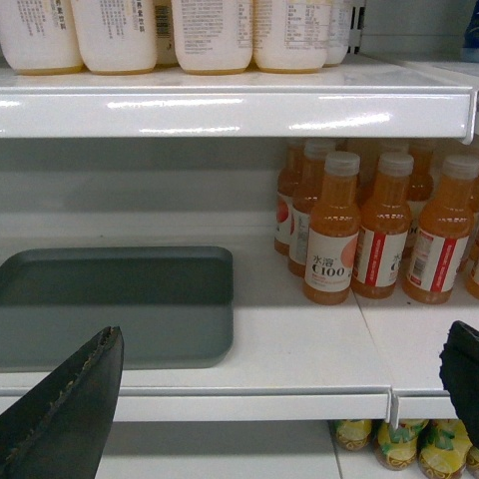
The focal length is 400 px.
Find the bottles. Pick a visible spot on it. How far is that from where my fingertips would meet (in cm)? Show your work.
Where the fingertips would meet: at (280, 336), depth ~ 10.1 cm
Bottles: at (394, 230), depth ~ 49.9 cm
Ahead = object depth - fingertip depth = 49.9 - 10.1 = 39.8 cm
Right of the fingertips ~ 17.7 cm
Down from the fingertips ~ -4.3 cm
Distance = sqrt(ahead**2 + right**2 + down**2) = sqrt(39.8**2 + 17.7**2 + (-4.3)**2) = 43.8 cm
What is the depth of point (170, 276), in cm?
59.0
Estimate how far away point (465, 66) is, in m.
0.37
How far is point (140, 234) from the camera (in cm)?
68.4
